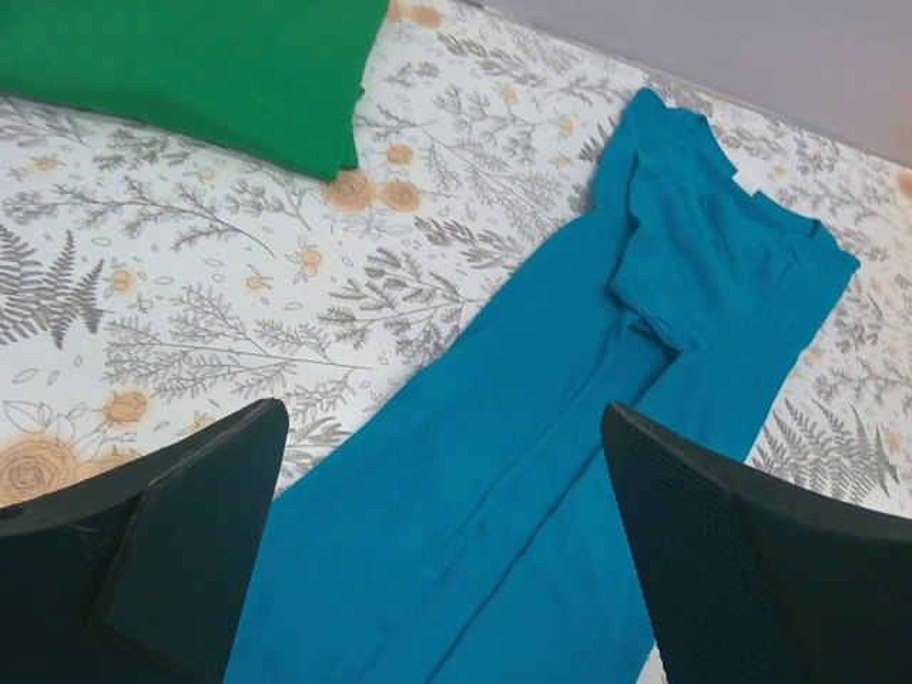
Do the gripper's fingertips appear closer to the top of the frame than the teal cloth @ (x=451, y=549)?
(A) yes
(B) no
(A)
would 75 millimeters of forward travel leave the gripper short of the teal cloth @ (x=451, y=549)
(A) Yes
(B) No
(B)
